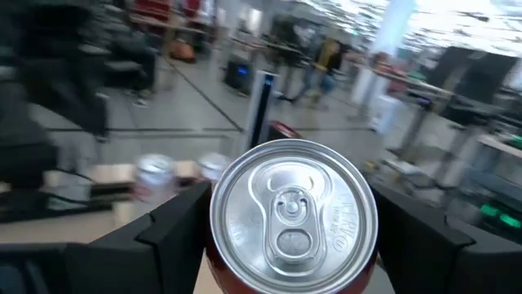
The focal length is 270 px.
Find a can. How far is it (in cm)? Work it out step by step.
Pixel: (294, 225)
Edge pixels: (210, 216), (377, 216)
Apparent size = 377 - 210 = 167 px
True size: about 5.2 cm
Depth = focal length * true size / apparent size = 270 * 5.2 / 167 = 8.4 cm
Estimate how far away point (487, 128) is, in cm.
250.6
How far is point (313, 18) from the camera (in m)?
4.593
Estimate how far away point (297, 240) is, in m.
0.080
